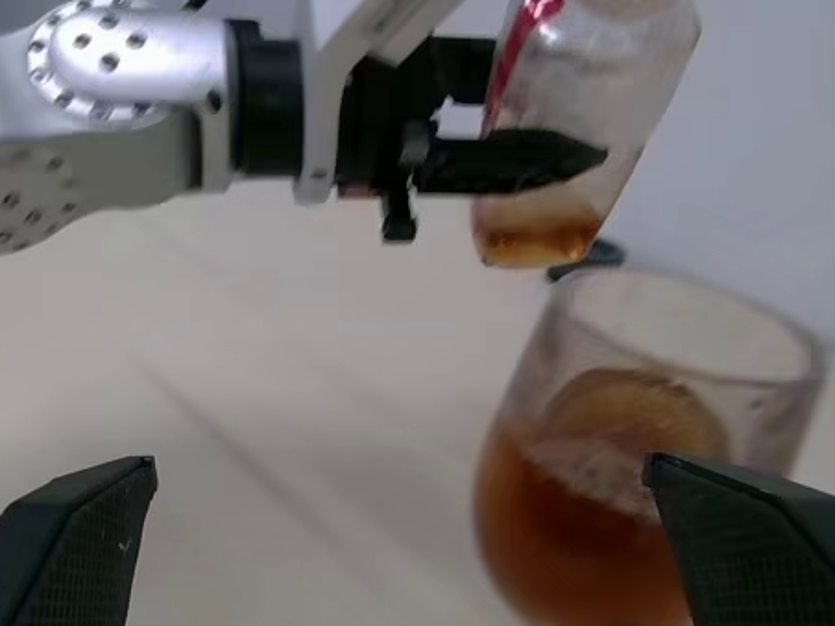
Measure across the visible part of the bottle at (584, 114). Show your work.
Actual size: about 5.7 cm
Edges: (487, 96), (652, 128)
Size in pixels = sqrt((652 - 487)^2 + (128 - 96)^2) = 168 px
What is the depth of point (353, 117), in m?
0.248
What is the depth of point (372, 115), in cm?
24.6
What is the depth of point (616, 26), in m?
0.220
